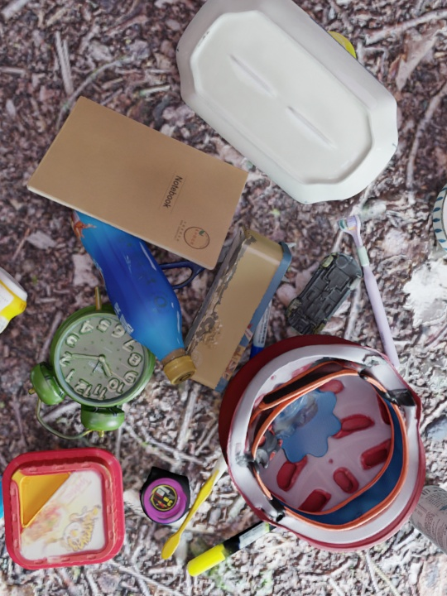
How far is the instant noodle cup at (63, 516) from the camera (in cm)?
79.2
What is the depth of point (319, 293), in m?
0.856
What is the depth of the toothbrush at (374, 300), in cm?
88.6
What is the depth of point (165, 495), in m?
0.830
